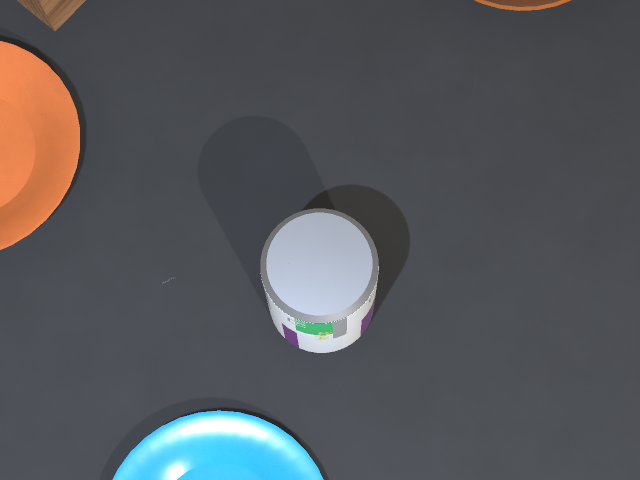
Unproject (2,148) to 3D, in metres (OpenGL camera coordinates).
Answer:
(-0.233, 0.067, -0.887)

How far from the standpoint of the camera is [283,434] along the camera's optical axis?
2.681ft

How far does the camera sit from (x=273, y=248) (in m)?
0.754

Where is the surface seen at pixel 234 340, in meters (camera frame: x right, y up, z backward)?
(-0.060, -0.071, -0.850)

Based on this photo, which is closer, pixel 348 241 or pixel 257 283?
pixel 348 241

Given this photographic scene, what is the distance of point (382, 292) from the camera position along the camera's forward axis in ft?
2.814

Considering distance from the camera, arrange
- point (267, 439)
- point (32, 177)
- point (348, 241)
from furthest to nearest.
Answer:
point (32, 177), point (267, 439), point (348, 241)

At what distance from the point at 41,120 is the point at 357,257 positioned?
28.3 cm

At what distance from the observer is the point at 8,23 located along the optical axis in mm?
919

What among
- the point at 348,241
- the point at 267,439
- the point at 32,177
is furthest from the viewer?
the point at 32,177

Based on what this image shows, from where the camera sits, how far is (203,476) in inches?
32.32

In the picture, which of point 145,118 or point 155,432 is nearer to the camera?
point 155,432

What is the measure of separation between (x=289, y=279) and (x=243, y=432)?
0.435 ft

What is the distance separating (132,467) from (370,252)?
0.223m

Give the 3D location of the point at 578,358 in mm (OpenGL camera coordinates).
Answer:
(180, -83, -843)

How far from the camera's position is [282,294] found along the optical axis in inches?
29.35

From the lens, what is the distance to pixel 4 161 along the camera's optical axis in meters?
0.884

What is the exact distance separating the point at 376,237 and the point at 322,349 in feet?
0.310

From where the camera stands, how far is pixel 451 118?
89.2cm

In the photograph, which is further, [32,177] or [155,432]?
[32,177]

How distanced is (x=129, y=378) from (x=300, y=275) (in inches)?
6.73

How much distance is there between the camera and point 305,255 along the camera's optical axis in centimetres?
75.2

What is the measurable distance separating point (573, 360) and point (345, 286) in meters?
0.195
